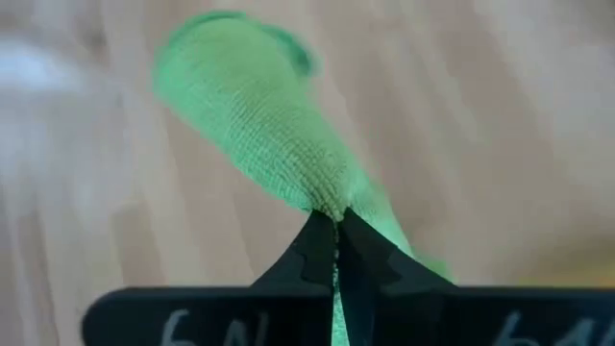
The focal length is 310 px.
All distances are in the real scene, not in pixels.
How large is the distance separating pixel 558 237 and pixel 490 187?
5.9 cm

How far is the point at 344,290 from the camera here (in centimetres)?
8.5

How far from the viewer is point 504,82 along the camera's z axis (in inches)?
10.13

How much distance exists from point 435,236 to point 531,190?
82 mm

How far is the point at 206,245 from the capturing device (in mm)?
303

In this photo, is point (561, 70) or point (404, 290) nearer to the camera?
point (404, 290)

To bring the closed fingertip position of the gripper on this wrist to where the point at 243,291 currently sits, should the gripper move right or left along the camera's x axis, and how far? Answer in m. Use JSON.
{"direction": "left", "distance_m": 0.018}

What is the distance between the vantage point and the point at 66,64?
38.0 cm

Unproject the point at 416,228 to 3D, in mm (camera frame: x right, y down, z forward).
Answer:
(92, 45, 260)

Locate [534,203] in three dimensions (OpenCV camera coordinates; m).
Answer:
(0.179, 0.023, 0.241)

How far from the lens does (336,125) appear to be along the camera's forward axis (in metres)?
0.29

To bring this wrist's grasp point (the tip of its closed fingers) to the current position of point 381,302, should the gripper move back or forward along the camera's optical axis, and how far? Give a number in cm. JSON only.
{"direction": "back", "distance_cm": 5.2}

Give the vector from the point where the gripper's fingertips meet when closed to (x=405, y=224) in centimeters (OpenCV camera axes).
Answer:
(7.3, 2.4, 15.3)

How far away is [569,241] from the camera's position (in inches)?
9.14

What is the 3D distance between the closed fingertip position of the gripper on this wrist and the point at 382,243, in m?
0.03

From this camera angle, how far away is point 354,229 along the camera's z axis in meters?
0.09

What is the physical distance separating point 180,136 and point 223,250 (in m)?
0.13

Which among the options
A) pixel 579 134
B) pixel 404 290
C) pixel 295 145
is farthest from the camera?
pixel 579 134

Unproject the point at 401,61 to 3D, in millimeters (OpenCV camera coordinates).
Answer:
(86, -103, 281)

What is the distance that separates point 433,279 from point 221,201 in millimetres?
268

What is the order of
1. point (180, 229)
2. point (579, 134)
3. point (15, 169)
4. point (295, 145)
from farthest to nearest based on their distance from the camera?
point (15, 169) → point (180, 229) → point (579, 134) → point (295, 145)

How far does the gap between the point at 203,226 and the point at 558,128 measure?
321 mm

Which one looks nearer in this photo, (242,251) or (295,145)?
(295,145)

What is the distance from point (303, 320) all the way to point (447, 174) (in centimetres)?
25.5

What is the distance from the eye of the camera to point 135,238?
32.3cm

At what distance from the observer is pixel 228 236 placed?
299mm

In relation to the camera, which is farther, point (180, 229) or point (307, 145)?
point (180, 229)
